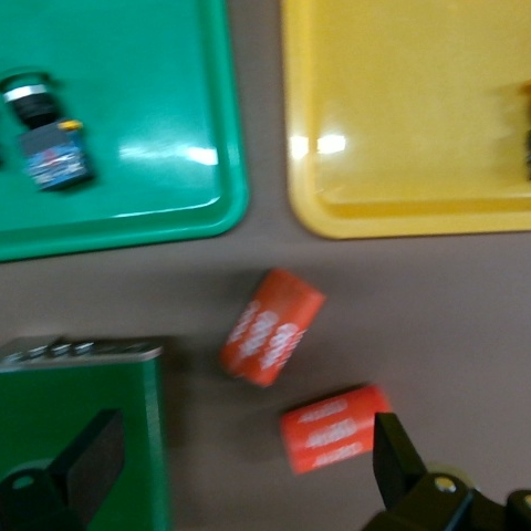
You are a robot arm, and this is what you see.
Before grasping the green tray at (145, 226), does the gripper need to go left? yes
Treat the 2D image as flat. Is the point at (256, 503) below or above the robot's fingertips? In the 2D image, the point at (256, 503) is below the robot's fingertips.
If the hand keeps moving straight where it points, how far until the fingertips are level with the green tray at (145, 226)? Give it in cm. Around 15.8 centimeters forward.
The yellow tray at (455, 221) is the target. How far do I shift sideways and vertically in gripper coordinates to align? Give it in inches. Move 5.7 inches to the right and 3.0 inches up.
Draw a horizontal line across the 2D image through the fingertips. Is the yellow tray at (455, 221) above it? Yes.
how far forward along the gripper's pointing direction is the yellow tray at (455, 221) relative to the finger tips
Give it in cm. About 16.6 centimeters along the axis.
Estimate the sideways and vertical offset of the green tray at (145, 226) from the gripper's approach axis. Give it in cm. To center the green tray at (145, 226) on the tool axis, the gripper moves 8.6 centimeters to the left and 7.2 centimeters up.
